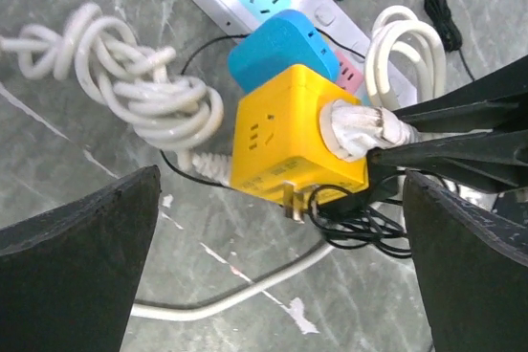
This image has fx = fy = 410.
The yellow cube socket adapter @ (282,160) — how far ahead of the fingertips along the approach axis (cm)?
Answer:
3.9 cm
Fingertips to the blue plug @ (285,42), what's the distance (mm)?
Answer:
117 mm
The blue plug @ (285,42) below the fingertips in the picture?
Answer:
no
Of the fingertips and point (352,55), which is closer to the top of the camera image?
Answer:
point (352,55)
